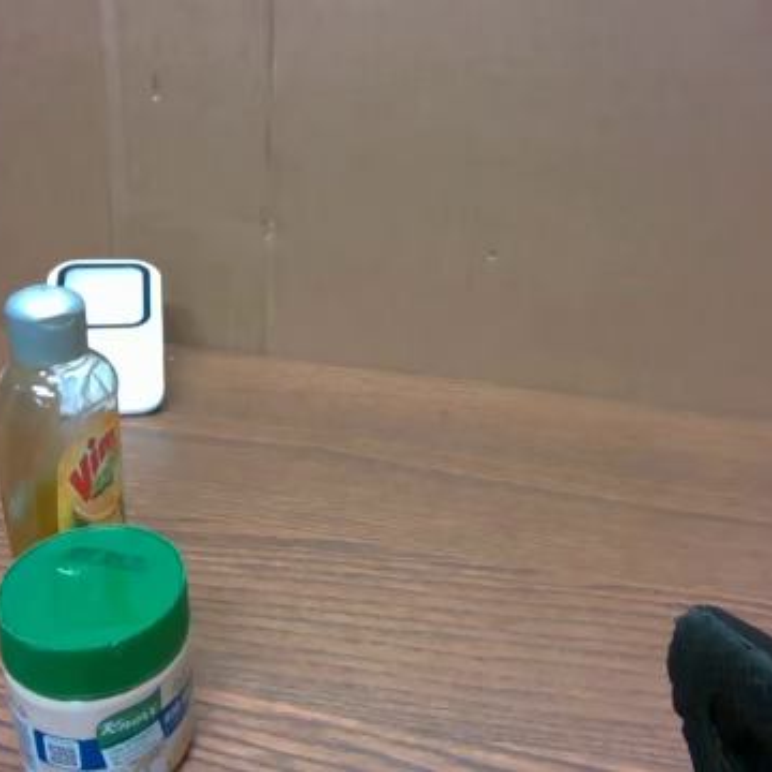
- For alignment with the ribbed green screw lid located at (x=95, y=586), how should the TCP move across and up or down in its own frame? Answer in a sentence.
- To center the ribbed green screw lid located at (x=95, y=586) on the tool axis, the gripper moves 87 millimeters to the left and 97 millimeters down.
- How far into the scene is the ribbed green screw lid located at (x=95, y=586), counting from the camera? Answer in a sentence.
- From the lens, the ribbed green screw lid located at (x=95, y=586) is about 246 millimeters away.
